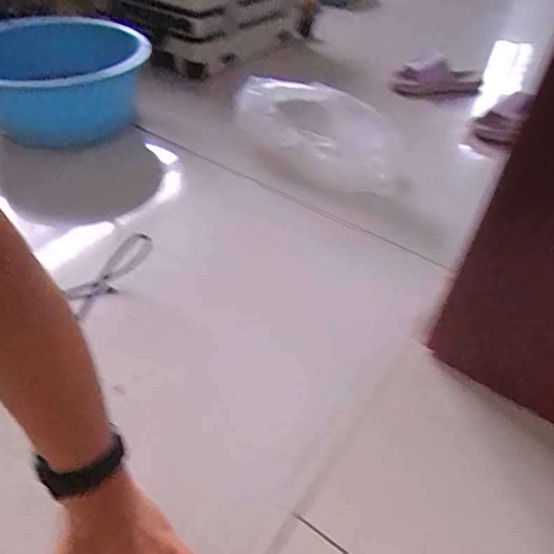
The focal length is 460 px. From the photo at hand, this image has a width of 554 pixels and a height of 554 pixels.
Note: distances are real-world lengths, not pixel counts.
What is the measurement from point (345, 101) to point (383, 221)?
20.8 centimetres

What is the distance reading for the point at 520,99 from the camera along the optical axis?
91.0cm

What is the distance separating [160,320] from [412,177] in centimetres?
47.0

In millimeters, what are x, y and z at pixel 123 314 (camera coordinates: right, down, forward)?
(-199, 49, 595)

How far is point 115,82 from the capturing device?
3.155 feet

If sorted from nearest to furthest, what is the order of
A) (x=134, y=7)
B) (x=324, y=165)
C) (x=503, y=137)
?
(x=324, y=165)
(x=503, y=137)
(x=134, y=7)

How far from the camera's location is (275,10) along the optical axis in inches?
49.08

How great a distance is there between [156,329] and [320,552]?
12.63 inches

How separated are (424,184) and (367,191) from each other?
99 millimetres

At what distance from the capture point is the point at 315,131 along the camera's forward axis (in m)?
0.878

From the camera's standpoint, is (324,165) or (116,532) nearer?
(116,532)

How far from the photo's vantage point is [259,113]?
2.930 feet

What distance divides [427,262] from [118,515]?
0.530m

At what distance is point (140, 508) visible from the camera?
394 mm

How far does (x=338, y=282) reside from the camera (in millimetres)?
736

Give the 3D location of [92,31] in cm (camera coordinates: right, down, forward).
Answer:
(-37.8, -50.3, 94.1)

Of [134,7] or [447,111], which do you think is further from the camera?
[134,7]

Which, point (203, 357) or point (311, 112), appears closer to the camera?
point (203, 357)

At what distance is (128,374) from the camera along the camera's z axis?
1.729 ft

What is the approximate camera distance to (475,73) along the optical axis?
3.507 feet

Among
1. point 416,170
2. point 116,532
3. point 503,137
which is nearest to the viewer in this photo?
point 116,532

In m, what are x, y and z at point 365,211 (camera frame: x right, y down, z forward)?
(0.152, -0.112, 0.789)

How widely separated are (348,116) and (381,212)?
0.570ft
